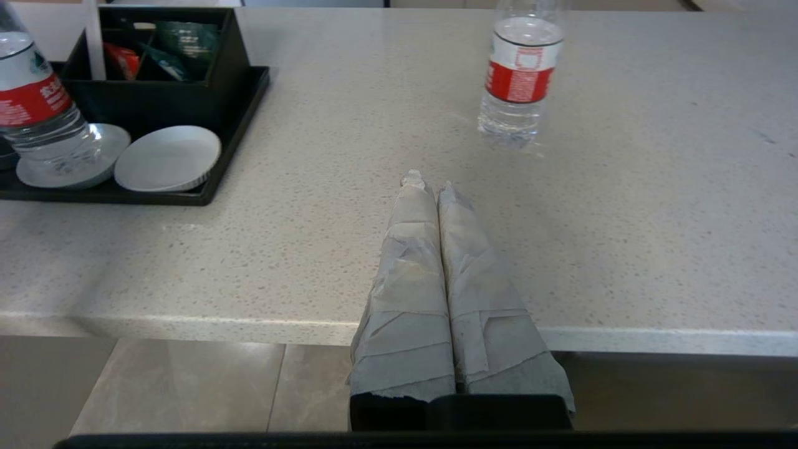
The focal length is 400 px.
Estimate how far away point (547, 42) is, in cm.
36.8
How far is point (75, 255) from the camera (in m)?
0.35
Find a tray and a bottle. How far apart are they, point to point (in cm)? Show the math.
Tray: pixel (103, 194), depth ≈ 38.7 cm
Bottle: pixel (530, 19), depth ≈ 35.5 cm
Difference across the image ≈ 43.3 cm
Depth difference = 38.7 - 35.5 = 3.2 cm
Distance = √(difference across the image² + depth difference²) = √(43.3² + 3.2²) = 43.4 cm
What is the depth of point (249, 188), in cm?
40.4
